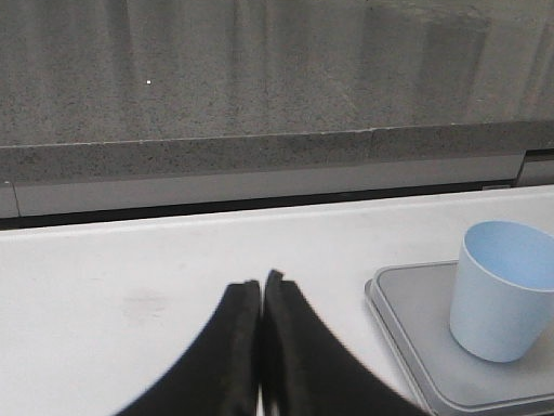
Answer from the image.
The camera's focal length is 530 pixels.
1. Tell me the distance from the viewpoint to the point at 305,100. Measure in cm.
~63.2 centimetres.
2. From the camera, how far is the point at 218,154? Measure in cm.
~54.5 centimetres.
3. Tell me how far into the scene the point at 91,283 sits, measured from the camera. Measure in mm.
~486 millimetres.
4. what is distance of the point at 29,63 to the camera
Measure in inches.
~26.5 inches.
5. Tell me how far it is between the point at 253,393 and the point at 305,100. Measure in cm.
~56.5 centimetres.
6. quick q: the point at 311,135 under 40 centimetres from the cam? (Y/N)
N.
